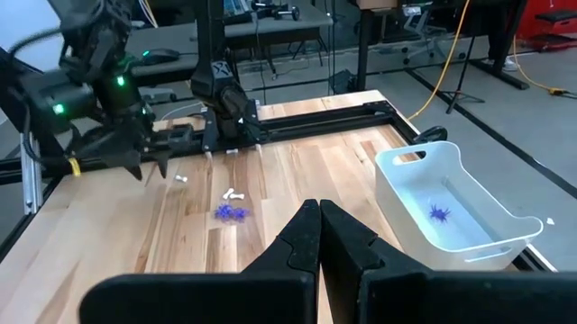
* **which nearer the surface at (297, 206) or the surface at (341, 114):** the surface at (297, 206)
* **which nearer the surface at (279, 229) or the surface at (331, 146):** the surface at (279, 229)
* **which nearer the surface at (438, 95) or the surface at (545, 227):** the surface at (545, 227)
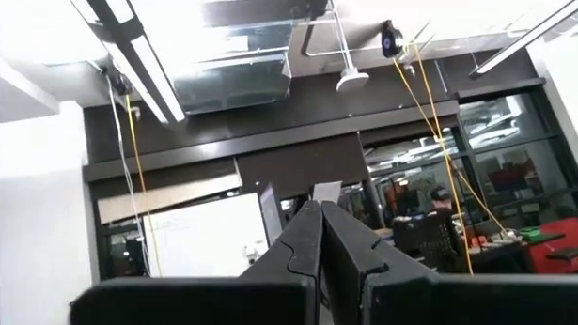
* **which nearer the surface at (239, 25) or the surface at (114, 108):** the surface at (239, 25)
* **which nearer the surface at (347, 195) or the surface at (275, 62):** the surface at (275, 62)
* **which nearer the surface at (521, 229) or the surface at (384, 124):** the surface at (521, 229)
